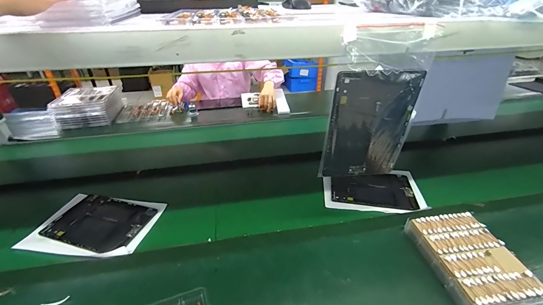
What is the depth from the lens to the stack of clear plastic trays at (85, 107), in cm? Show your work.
Edges: (48, 110), (123, 103)
Actual size across the view ≈ 34.9 cm
Size in pixels = √((123 - 48)² + (110 - 103)²) = 75 px
Focal length ≈ 260 px
Distance from the camera = focal length × actual size / size in pixels = 260 × 34.9 / 75 = 121.0 cm
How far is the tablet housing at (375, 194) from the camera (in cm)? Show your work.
Edges: (330, 185), (414, 194)
Actual size across the view ≈ 25.1 cm
Size in pixels = √((414 - 330)² + (194 - 185)²) = 84 px
Distance from the camera = focal length × actual size / size in pixels = 260 × 25.1 / 84 = 77.7 cm
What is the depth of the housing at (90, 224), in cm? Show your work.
Edges: (38, 233), (157, 209)
Actual size across the view ≈ 31.1 cm
Size in pixels = √((157 - 38)² + (233 - 209)²) = 121 px
Distance from the camera = focal length × actual size / size in pixels = 260 × 31.1 / 121 = 66.8 cm
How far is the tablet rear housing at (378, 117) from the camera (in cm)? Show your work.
Edges: (319, 176), (426, 71)
Actual size across the view ≈ 29.4 cm
Size in pixels = √((426 - 319)² + (176 - 71)²) = 150 px
Distance from the camera = focal length × actual size / size in pixels = 260 × 29.4 / 150 = 51.0 cm
